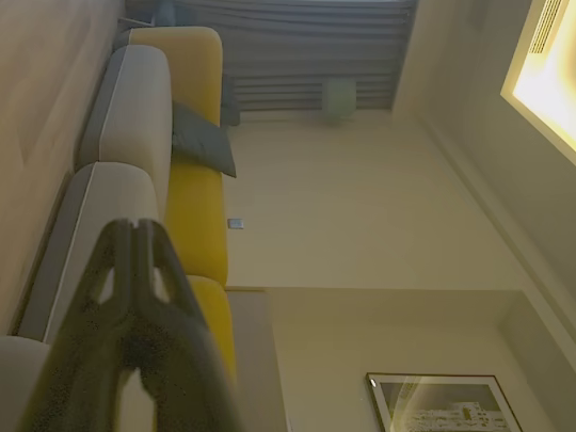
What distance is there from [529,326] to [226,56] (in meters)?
2.632

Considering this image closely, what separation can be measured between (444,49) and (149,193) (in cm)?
308.4

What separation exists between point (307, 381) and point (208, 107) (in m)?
1.693

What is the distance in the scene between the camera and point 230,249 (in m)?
3.056

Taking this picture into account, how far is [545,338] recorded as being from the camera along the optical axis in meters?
3.014

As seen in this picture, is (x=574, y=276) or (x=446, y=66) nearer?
(x=574, y=276)

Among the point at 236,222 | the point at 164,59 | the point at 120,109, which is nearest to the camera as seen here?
the point at 120,109

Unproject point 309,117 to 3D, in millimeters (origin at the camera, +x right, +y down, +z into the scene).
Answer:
(163, -806, 4408)

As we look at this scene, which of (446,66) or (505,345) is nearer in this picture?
(505,345)

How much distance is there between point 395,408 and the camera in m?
2.824

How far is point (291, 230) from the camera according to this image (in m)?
3.266

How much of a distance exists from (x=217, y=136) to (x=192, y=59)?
0.501 m

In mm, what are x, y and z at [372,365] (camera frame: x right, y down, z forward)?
(414, 777, 3000)

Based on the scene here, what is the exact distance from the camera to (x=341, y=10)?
155.74 inches

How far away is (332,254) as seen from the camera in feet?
10.340

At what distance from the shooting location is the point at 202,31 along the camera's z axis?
3.135 metres

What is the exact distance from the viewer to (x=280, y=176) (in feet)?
12.156

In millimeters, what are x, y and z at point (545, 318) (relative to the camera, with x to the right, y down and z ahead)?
(1251, 504, 3054)

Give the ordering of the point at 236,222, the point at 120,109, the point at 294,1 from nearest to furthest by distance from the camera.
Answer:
the point at 120,109 → the point at 236,222 → the point at 294,1

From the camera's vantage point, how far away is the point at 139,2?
3607mm

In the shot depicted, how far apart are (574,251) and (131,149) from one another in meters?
2.514

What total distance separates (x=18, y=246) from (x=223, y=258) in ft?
4.140

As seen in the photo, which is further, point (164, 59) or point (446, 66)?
point (446, 66)
